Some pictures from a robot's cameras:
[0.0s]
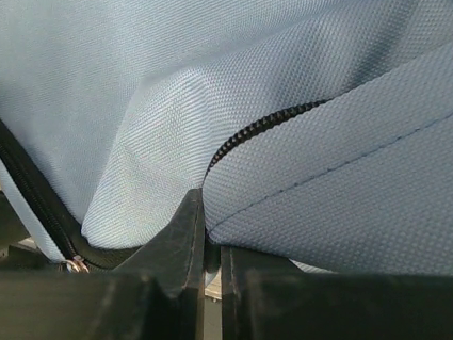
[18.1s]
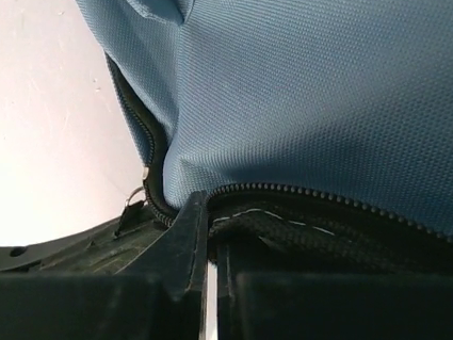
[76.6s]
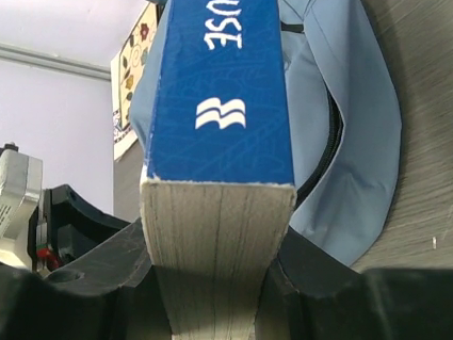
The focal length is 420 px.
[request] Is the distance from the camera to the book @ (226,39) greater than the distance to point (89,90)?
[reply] no
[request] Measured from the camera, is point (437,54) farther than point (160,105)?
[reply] yes
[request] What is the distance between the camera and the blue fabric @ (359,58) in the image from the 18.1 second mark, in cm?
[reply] 11.0 centimeters
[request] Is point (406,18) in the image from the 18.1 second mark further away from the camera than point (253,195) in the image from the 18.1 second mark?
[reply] no
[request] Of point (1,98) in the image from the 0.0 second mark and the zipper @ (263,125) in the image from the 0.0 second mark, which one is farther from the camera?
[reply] point (1,98) in the image from the 0.0 second mark
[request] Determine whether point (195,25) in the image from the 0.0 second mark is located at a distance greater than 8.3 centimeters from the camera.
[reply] yes
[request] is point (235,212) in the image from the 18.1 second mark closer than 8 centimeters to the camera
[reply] no
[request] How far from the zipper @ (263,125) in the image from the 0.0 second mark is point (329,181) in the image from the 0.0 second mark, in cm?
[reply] 2.4 centimeters
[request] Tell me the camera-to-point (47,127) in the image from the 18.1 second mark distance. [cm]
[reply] 63.0 centimeters
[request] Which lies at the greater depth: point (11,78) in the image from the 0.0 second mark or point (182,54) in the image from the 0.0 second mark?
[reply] point (11,78) in the image from the 0.0 second mark
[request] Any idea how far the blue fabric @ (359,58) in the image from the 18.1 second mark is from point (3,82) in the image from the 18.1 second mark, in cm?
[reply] 63.7 centimeters
